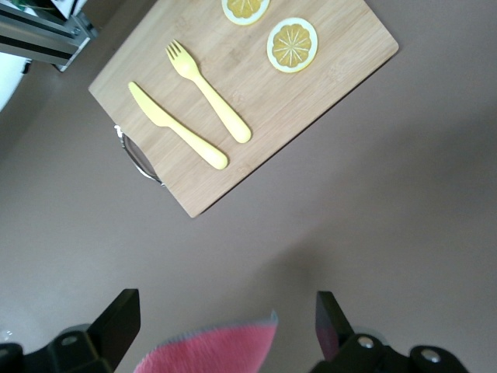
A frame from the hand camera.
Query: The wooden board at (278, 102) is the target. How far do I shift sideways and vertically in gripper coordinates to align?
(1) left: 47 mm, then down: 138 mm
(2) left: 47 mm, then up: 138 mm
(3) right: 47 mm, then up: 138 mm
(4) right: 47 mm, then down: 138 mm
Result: (3) right: 47 mm, then up: 138 mm
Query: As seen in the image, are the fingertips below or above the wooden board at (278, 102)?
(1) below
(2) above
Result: (1) below
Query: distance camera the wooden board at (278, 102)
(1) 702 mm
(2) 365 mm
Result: (2) 365 mm
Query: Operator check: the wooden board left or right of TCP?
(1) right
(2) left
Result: (1) right
